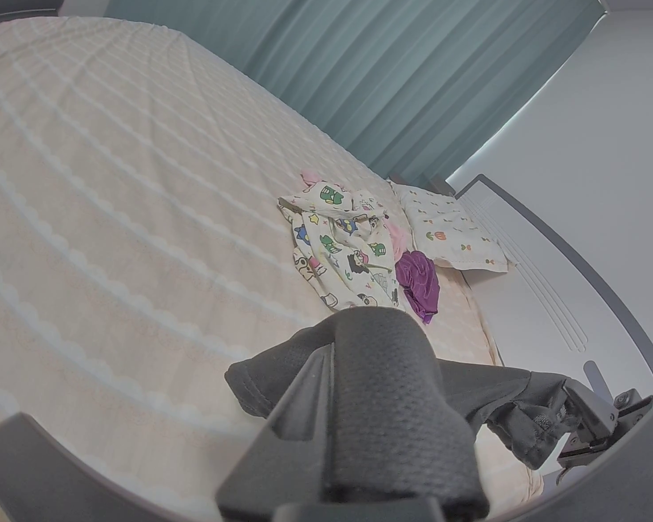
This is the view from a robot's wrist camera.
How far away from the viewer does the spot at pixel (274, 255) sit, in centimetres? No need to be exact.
36 cm

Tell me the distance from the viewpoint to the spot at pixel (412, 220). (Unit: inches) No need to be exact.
37 in

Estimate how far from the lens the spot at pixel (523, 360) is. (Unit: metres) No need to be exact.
0.58 m

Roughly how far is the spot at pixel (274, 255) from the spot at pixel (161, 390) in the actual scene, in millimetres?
240 mm

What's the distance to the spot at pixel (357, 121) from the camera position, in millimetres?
1390 mm

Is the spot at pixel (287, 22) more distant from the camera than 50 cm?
yes

